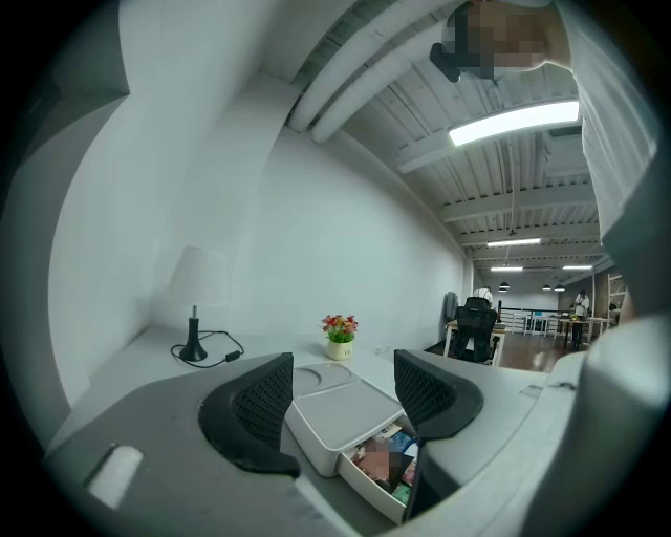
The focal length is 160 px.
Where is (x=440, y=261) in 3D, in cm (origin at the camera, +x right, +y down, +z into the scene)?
(192.1, -14.8, 264.0)

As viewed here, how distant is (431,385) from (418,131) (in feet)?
7.695

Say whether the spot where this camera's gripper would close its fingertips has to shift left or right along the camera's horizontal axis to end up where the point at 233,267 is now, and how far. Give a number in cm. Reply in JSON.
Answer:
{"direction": "left", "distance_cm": 53.3}

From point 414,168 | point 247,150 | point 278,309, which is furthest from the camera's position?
point 414,168

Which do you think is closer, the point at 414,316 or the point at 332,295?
the point at 332,295

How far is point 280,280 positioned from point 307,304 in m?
0.284

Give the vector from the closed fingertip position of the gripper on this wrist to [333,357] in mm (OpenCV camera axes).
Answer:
(-24, 320, 513)

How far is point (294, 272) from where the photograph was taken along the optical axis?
3.711ft

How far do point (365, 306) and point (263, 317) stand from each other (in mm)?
949

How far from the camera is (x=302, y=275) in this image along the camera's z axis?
116.8cm

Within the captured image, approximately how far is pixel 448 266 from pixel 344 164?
112.82 inches

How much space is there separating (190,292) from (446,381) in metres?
0.548

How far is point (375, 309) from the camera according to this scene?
5.318 ft

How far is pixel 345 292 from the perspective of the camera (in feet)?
4.580

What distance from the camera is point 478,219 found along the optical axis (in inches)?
101.84

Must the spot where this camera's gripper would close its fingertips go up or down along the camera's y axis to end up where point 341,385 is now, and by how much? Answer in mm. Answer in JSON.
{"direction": "down", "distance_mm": 222}

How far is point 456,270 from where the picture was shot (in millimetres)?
3262

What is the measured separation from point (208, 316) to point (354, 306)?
1157 mm

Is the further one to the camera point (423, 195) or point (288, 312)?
point (423, 195)

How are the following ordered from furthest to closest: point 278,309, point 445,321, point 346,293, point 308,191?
point 445,321 → point 346,293 → point 308,191 → point 278,309

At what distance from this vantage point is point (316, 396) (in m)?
0.273

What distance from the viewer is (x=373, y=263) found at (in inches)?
63.05

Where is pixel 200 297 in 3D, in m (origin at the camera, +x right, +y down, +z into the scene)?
(-0.389, 0.079, 0.364)

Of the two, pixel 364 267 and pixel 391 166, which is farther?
pixel 391 166

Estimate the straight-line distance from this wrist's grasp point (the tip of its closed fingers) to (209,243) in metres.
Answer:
0.847

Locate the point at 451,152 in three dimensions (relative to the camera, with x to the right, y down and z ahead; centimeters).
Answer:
(126.8, -130.8, 129.4)

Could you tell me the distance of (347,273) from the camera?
1.409 metres
